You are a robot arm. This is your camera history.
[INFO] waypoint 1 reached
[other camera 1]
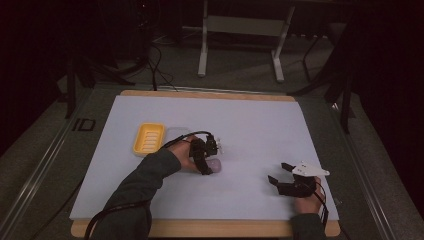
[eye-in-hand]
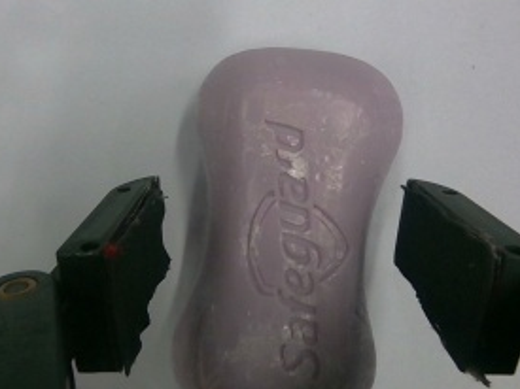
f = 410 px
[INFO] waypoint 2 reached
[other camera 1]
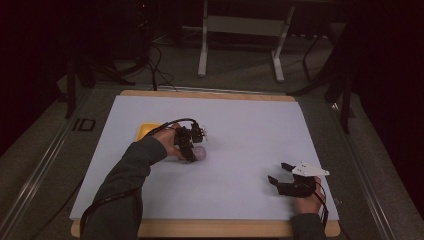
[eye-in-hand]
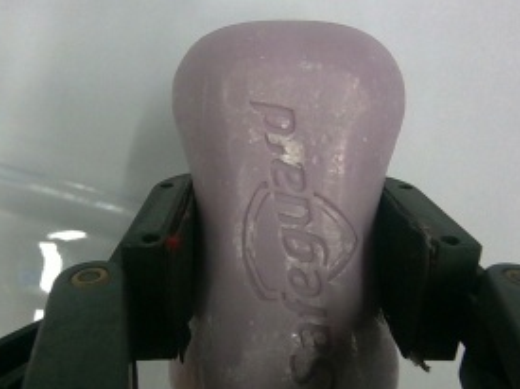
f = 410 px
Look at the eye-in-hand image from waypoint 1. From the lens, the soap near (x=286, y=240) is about 0.090 metres away.
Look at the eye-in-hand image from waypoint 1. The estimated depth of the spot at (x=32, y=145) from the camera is 0.119 metres.
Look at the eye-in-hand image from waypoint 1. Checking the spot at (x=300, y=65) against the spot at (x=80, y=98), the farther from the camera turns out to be the spot at (x=80, y=98).
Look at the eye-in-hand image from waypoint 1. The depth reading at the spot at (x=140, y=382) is 0.121 metres.
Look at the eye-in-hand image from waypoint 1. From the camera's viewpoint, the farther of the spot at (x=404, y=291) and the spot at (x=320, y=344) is the spot at (x=404, y=291).
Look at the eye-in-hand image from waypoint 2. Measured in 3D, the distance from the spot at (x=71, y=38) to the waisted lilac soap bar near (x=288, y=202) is 0.109 metres.
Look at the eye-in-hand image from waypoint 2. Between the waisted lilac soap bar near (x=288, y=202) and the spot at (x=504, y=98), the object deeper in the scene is the spot at (x=504, y=98).
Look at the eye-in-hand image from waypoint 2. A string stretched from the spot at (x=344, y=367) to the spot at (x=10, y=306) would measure 0.128 metres.
